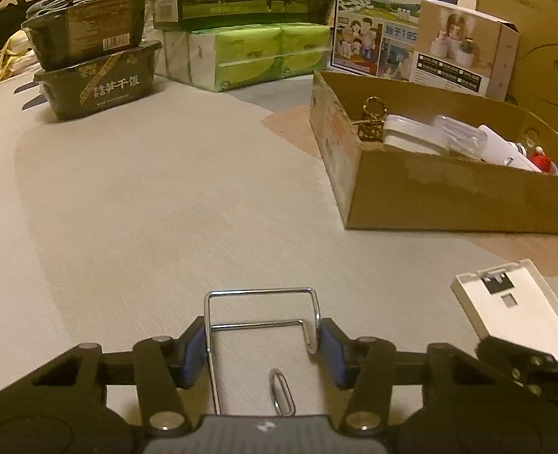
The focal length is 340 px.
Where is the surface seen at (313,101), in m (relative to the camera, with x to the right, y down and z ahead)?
(0.040, -0.144, 0.364)

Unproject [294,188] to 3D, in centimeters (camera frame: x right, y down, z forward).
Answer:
(1.3, -3.2, 27.9)

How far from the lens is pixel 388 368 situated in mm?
81

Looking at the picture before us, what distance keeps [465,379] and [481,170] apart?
0.179 m

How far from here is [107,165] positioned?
0.299 meters

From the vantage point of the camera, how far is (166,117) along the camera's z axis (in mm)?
394

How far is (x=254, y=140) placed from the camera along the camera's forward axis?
345 millimetres

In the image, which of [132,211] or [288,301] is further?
[132,211]

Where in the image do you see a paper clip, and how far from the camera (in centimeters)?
(281, 392), 14.6 centimeters

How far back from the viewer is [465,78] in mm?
393

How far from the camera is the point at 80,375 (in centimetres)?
7.0

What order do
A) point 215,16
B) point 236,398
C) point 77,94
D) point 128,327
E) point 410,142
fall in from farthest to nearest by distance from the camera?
1. point 215,16
2. point 77,94
3. point 410,142
4. point 128,327
5. point 236,398

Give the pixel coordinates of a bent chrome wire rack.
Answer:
(261,312)

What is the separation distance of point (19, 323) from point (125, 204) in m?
0.128

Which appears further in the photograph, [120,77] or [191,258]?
[120,77]

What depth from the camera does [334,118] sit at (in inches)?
10.47

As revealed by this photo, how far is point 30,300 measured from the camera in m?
0.171

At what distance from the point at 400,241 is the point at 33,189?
1.098ft

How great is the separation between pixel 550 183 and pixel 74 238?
1.255 ft
